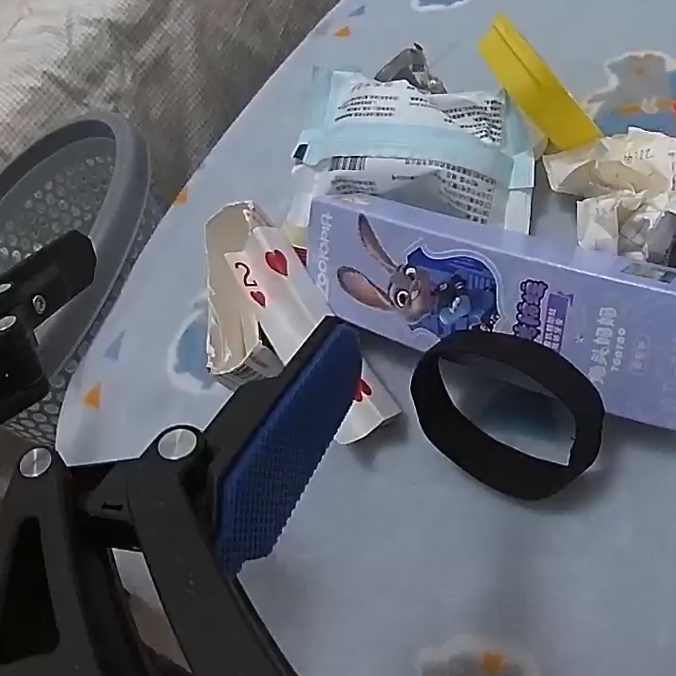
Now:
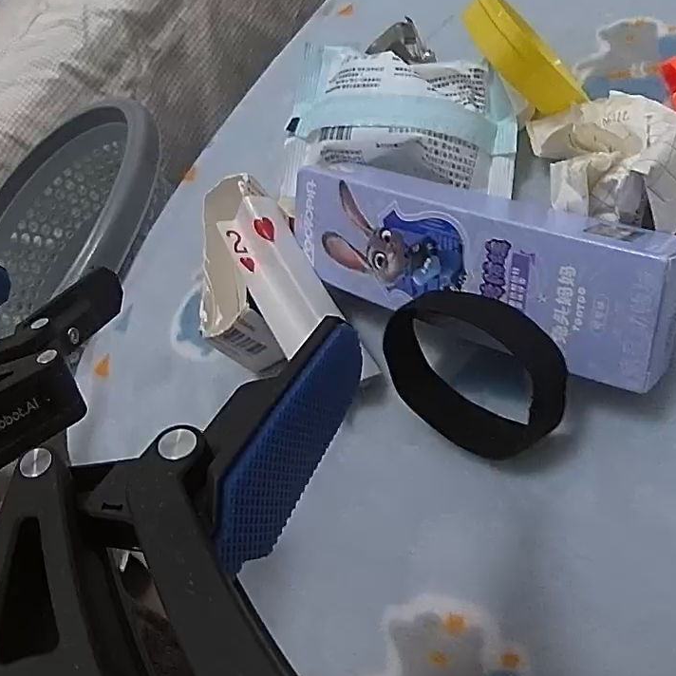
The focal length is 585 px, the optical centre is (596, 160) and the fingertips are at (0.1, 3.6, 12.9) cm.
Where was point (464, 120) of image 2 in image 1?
[482, 153]
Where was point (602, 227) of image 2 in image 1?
[637, 267]
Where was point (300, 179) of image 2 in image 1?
[314, 211]
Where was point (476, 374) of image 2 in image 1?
[503, 413]
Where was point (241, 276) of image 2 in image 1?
[252, 311]
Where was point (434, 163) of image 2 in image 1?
[452, 197]
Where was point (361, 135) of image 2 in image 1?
[375, 166]
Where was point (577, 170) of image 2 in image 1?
[607, 209]
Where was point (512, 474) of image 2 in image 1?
[547, 513]
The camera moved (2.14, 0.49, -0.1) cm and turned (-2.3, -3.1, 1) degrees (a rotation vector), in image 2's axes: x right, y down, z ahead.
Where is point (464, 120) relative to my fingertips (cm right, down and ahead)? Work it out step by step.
In image 1: (482, 153)
Lens distortion: small
With the camera's turn undone = (482, 153) rotated by (2.3, 3.1, -1) degrees = (514, 131)
Disparity in x = 514 - 464 = 50 px
Pixels from centre = 514 - 596 = -82 px
Depth = (focal length · move right - pixels from centre · move ahead) / disparity = (585 · 2.14 - (-82) · (-0.1)) / 50 = (1251.9 - 8.2) / 50 = 1243.7 / 50 = 24.9 cm
Right of the camera = (x - centre x) · depth / focal length = (464 - 596) · 24.9 / 585 = -5.6 cm
Down from the camera = (y - centre y) · depth / focal length = (120 - 160) · 24.9 / 585 = -1.7 cm
Offset = (right, down, depth) - fingertips = (-5.6, -1.7, 24.9) - (0.1, 3.6, 12.9) = (-5.7, -5.3, 12.0) cm
Between the fingers? no
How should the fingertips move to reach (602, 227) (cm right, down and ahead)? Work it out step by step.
In image 1: (637, 267)
Lens distortion: small
With the camera's turn undone = (637, 267) rotated by (2.3, 3.1, -1) degrees = (670, 242)
Disparity in x = 670 - 602 = 68 px
Pixels from centre = 670 - 596 = 74 px
Depth = (focal length · move right - pixels from centre · move ahead) / disparity = (585 · 2.14 - 74 · (-0.1)) / 68 = (1251.9 - (-7.4)) / 68 = 1259.3 / 68 = 18.5 cm
Right of the camera = (x - centre x) · depth / focal length = (602 - 596) · 18.5 / 585 = 0.2 cm
Down from the camera = (y - centre y) · depth / focal length = (227 - 160) · 18.5 / 585 = 2.1 cm
Offset = (right, down, depth) - fingertips = (0.2, 2.1, 18.5) - (0.1, 3.6, 12.9) = (0.1, -1.5, 5.6) cm
Between the fingers? no
